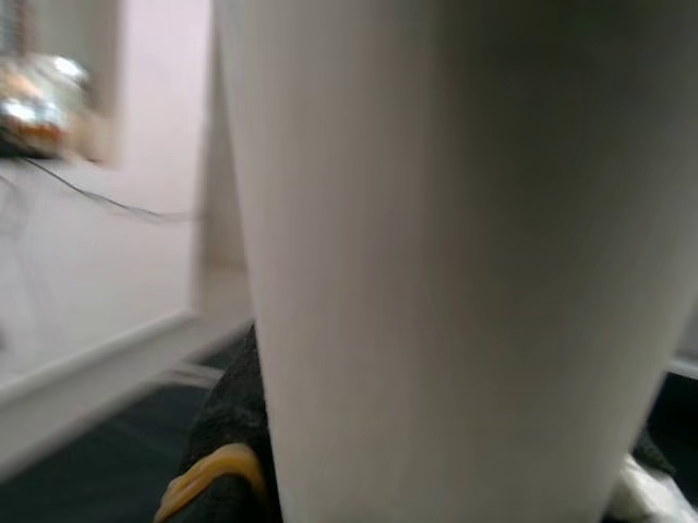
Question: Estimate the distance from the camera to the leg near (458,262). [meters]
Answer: 0.046m

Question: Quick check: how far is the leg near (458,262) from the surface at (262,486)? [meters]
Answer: 0.045m

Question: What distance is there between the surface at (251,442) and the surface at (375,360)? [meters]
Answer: 0.028m

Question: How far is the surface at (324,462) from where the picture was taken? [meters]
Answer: 0.061m

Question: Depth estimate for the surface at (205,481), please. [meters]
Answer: 0.061m

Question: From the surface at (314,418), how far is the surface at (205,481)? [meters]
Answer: 0.018m

